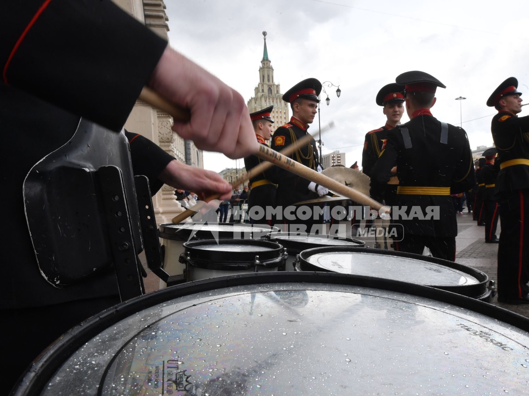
Prompt: distance camera the black shoe @ (523,299)
Use m. A rough figure will do. Number only.
Response: 3.6

